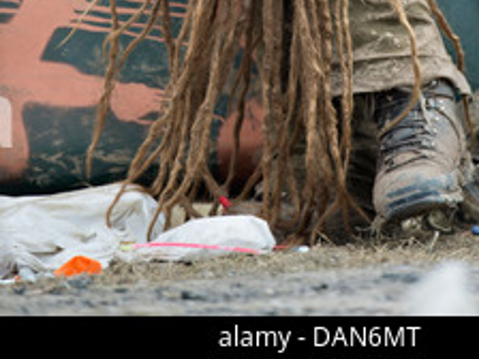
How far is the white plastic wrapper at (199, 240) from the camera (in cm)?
465.2
